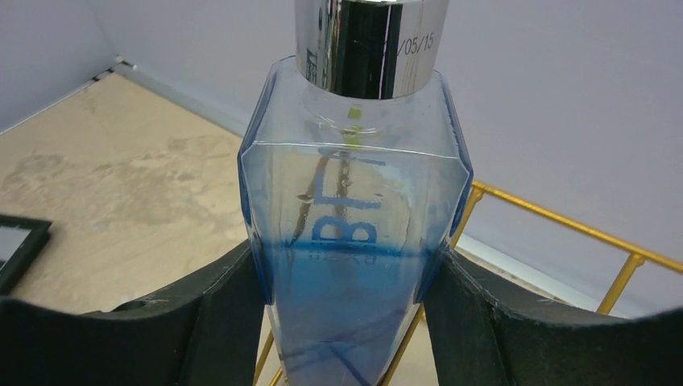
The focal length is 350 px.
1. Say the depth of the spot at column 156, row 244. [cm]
39.8 centimeters.
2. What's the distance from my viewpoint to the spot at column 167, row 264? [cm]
38.4 centimeters.
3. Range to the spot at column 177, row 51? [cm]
50.8 centimeters.
